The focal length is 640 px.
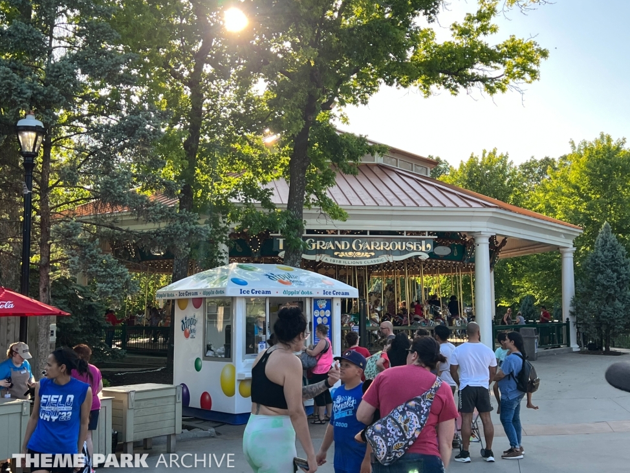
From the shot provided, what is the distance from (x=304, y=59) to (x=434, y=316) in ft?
39.7

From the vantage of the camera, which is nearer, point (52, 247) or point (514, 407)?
point (514, 407)

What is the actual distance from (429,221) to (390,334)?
35.9ft

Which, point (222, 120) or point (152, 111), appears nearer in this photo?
point (152, 111)

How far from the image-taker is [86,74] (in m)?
12.7

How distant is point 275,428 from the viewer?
4569 millimetres

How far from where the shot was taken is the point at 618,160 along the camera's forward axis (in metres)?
36.7

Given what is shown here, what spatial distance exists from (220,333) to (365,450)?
7.58 meters

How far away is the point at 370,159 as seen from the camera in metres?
28.1

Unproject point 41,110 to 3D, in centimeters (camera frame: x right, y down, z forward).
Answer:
(-532, -245, 1249)

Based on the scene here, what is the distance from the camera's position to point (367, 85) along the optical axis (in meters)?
18.2

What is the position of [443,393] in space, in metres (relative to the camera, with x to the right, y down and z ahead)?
(0.90, 1.10, 4.52)

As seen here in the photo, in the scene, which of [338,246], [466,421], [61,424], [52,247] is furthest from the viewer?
[338,246]

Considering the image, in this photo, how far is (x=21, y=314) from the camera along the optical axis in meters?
9.10

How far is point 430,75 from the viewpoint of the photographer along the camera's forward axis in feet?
58.1

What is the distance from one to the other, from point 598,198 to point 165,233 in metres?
29.9

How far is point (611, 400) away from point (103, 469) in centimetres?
1088

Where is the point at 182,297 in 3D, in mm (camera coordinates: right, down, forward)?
(-2643, 1215, 12875)

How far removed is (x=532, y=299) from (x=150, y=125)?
36.9 m

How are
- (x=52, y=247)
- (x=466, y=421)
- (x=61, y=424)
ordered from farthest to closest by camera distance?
(x=52, y=247) > (x=466, y=421) > (x=61, y=424)

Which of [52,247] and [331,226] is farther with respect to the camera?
[331,226]

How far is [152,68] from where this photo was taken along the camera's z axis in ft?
50.7

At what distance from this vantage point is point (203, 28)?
16.4 metres
